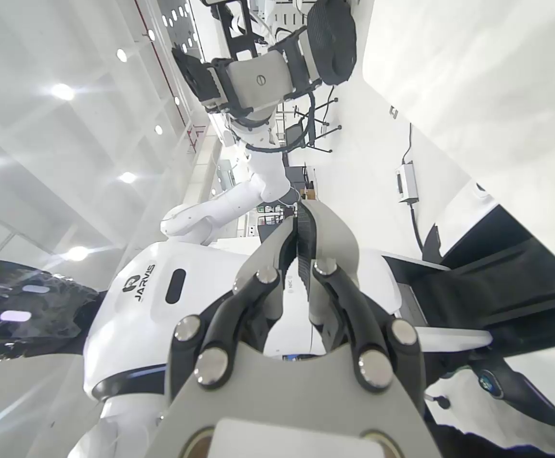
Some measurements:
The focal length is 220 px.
Between the spot at pixel (304, 233) and the spot at pixel (543, 145), the object deeper in the scene is the spot at pixel (543, 145).
Of the spot at pixel (130, 280) and the spot at pixel (322, 147), nearest the camera position is the spot at pixel (130, 280).
From the spot at pixel (543, 145) to the spot at pixel (545, 186) it is 1.6 inches.
Between the spot at pixel (545, 186) and the spot at pixel (186, 314), the greater distance from the camera belongs to the spot at pixel (186, 314).
In camera coordinates, the spot at pixel (55, 391) has a depth of 143.2 inches.
The segment joining the spot at pixel (55, 391) and the spot at pixel (304, 233) has a length of 211.1 inches.
